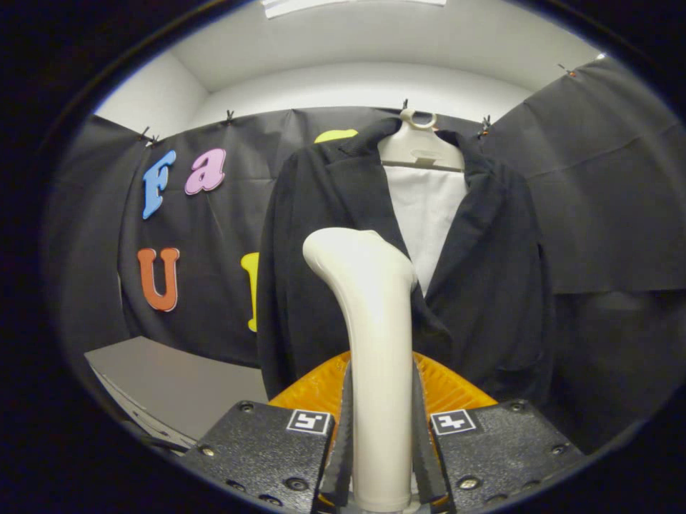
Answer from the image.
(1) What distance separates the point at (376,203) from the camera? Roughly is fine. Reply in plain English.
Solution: The distance from the camera to the point at (376,203) is 25 cm.
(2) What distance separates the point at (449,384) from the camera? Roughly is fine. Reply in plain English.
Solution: The distance from the camera to the point at (449,384) is 8 cm.
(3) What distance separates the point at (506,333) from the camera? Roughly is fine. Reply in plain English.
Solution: The distance from the camera to the point at (506,333) is 22 cm.
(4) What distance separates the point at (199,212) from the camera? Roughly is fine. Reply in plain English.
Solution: The distance from the camera to the point at (199,212) is 72 cm.
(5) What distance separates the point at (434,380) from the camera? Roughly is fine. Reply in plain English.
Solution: The distance from the camera to the point at (434,380) is 9 cm.
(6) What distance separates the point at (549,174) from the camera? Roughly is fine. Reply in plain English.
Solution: The distance from the camera to the point at (549,174) is 38 cm.
